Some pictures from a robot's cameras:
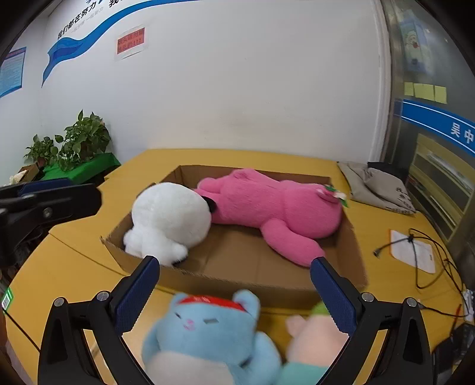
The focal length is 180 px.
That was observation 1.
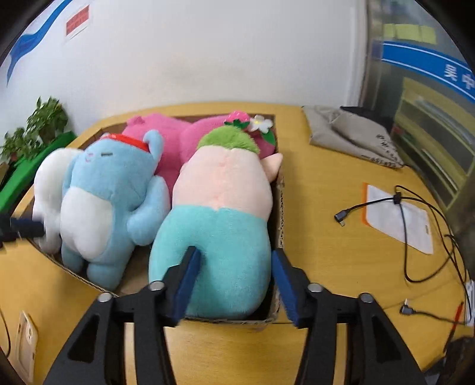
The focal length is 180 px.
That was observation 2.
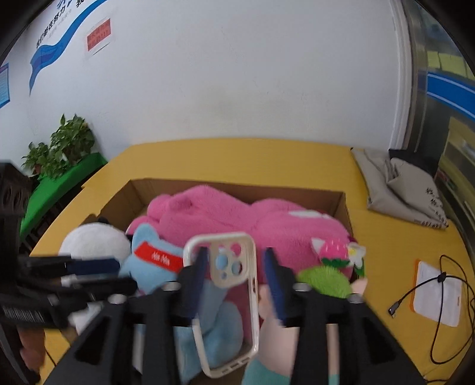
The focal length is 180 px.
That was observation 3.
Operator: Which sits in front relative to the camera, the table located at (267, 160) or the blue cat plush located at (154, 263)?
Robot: The blue cat plush.
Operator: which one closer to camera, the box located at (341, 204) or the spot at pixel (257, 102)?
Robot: The box located at (341, 204).
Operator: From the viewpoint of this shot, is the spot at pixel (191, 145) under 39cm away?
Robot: No.
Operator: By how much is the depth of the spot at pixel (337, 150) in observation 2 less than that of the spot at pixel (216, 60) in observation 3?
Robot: 12.9cm.
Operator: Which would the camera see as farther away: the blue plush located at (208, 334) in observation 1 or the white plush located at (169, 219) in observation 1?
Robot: The white plush.
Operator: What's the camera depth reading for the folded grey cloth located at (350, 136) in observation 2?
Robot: 39.7cm.
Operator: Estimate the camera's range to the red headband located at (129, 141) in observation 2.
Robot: 18.7cm.
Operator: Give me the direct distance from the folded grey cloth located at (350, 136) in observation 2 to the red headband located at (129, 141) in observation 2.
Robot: 49.4cm.
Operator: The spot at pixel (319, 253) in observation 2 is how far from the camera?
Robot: 21.8cm.
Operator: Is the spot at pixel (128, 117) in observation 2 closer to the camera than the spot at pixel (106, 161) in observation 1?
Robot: Yes.
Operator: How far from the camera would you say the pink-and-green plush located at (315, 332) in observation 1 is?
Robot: 15.4cm.
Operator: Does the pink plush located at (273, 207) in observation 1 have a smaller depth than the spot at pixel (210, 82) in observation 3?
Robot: Yes.
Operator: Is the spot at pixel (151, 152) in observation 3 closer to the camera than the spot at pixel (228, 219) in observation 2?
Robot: No.
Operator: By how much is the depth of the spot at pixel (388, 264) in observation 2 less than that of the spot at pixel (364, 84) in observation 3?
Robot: 25.4cm.
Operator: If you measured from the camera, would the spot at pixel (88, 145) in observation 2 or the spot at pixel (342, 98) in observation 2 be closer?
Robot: The spot at pixel (88, 145) in observation 2.
